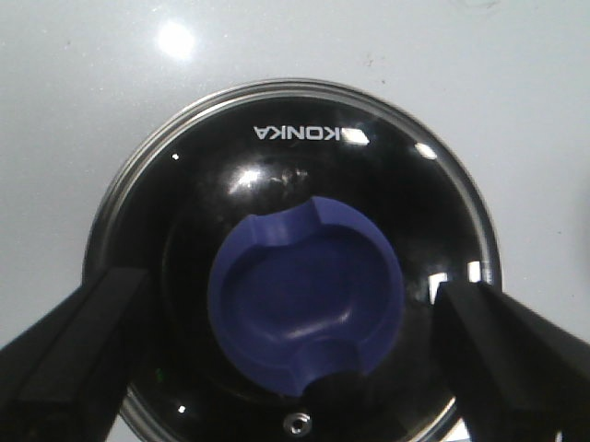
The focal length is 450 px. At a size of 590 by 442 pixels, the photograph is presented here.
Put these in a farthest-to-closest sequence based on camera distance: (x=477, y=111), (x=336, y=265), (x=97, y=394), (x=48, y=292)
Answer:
(x=477, y=111) > (x=48, y=292) > (x=336, y=265) > (x=97, y=394)

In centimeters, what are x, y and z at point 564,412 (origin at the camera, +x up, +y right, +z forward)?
(-3.2, 4.0, 6.8)

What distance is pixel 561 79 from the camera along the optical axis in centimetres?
30.2

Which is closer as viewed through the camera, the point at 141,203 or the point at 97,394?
the point at 97,394

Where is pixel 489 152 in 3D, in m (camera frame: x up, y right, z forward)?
(0.031, 0.125, 0.294)

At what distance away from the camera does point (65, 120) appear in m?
0.282

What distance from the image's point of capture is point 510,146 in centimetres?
29.5

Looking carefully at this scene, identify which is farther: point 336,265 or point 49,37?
point 49,37

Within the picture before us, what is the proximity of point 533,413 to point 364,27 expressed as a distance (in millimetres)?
274

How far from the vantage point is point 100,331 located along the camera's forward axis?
3.17 inches

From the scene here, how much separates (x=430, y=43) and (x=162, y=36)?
6.88 inches

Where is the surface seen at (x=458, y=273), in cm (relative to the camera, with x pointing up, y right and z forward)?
(-3.2, 7.0, 19.6)

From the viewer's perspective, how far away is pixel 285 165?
0.630 feet

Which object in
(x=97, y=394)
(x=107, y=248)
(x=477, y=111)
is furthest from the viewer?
(x=477, y=111)

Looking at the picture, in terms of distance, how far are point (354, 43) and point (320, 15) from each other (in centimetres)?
2.9

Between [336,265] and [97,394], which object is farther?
[336,265]

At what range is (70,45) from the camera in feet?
0.944

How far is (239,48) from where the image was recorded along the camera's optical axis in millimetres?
293

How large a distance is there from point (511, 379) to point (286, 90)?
0.514 ft

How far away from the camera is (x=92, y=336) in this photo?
3.11 inches

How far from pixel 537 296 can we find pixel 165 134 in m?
0.243

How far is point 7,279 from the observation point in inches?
10.66

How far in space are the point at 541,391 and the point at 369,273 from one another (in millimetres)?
75
